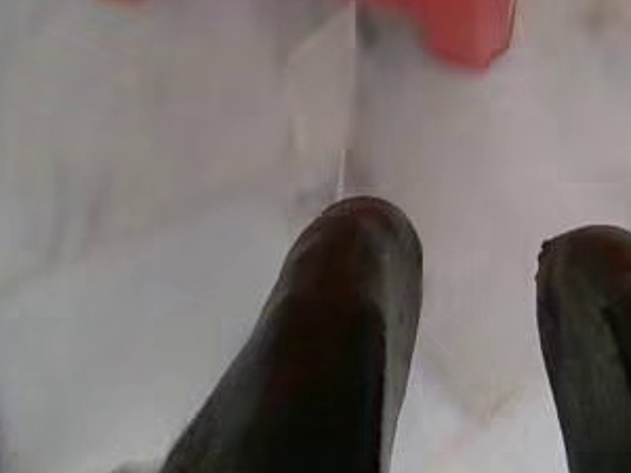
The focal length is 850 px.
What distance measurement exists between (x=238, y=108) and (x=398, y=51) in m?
0.132

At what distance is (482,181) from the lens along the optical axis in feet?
2.127

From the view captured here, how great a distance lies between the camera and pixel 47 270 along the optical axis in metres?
0.688

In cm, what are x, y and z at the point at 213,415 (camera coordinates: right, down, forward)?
(-0.8, 1.4, 7.0)

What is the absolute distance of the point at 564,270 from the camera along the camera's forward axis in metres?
0.090

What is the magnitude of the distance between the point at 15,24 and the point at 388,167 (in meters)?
0.312

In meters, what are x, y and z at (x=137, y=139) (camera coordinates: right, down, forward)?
(-0.137, -0.075, 0.680)

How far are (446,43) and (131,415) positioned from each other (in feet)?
1.212

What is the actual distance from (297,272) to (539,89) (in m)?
0.598

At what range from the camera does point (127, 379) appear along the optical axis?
680 millimetres

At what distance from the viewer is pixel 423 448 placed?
25.71 inches

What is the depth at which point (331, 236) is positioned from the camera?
0.088 meters

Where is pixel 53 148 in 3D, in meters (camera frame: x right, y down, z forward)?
(-0.202, -0.069, 0.687)

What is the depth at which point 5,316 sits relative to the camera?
0.691 metres

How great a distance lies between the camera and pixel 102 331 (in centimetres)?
68.2

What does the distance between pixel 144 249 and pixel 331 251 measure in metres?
0.609

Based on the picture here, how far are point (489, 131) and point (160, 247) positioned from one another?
26.9 cm

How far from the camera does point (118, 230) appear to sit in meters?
0.681
